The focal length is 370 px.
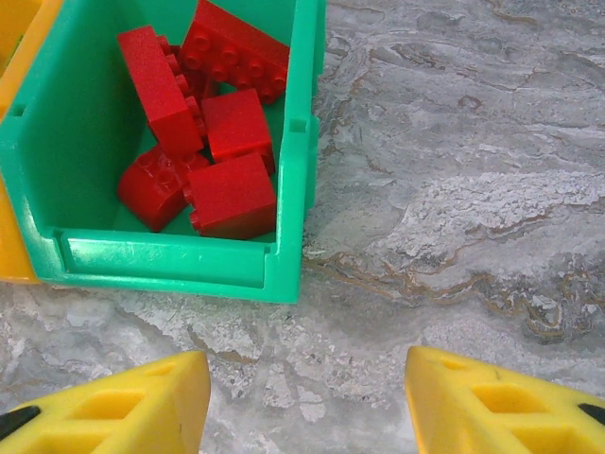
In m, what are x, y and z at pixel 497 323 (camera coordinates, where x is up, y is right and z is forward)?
(-0.048, 0.098, 0.185)

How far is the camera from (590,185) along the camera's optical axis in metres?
0.213

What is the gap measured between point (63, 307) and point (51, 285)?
16mm

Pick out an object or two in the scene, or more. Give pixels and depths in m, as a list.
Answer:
- green container (170, 265): 0.161 m

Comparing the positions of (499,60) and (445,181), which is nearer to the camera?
(445,181)

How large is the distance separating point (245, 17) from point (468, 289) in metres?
0.200

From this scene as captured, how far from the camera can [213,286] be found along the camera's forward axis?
6.42 inches

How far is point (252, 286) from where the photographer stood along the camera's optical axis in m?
0.162

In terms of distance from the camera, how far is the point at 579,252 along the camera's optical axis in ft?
0.649

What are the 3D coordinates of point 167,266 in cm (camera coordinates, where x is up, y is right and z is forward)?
(-1.7, -6.0, 16.2)

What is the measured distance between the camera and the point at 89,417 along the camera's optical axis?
68mm

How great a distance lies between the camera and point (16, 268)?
164 millimetres

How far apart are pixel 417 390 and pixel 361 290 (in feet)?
0.355

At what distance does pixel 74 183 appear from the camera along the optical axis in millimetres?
170

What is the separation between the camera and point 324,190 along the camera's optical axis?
21.8 centimetres

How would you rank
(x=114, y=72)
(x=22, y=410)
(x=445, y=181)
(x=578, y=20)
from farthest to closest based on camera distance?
(x=578, y=20), (x=445, y=181), (x=114, y=72), (x=22, y=410)

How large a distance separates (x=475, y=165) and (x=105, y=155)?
0.209 metres

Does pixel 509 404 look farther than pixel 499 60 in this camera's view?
No
